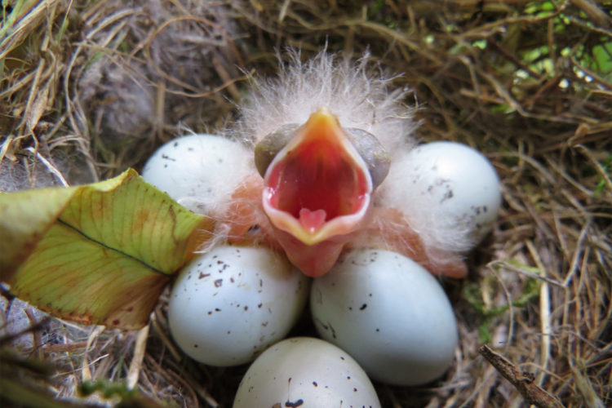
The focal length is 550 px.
Find the distance between the white egg @ (387, 316) and the camera. Write numbers in words. Six centimetres
